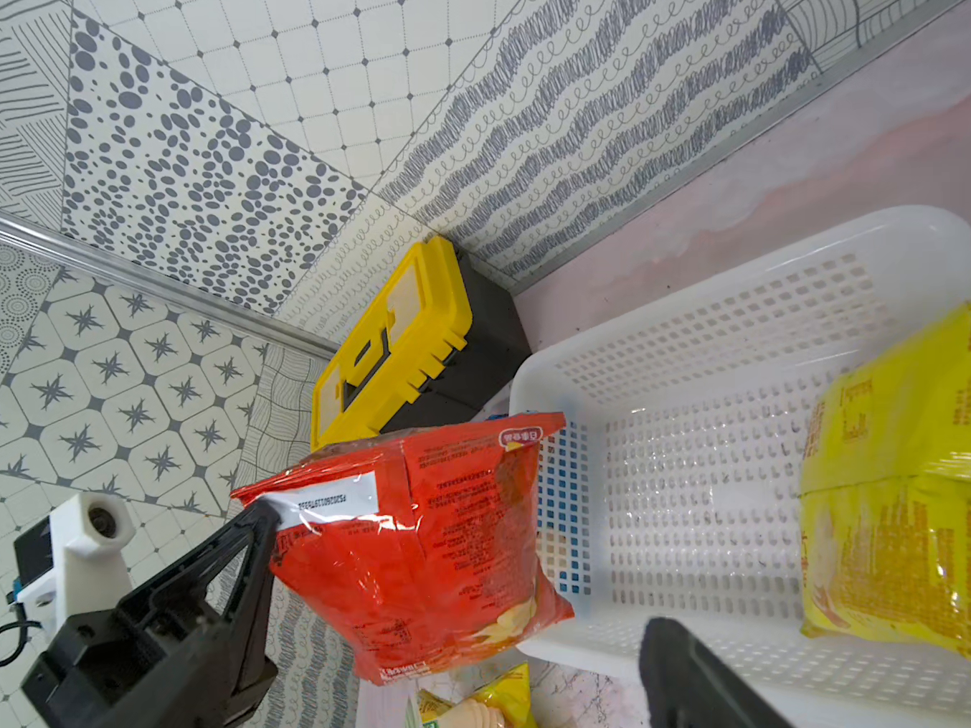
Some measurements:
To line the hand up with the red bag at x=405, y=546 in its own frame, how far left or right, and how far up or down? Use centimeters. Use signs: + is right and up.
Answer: [-1.4, -8.6]
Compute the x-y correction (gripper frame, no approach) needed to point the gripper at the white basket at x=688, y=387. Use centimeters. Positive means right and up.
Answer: [+24.2, -12.8]
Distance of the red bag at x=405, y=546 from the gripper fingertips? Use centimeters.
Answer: 14.1
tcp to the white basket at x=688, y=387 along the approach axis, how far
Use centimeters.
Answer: 34.3
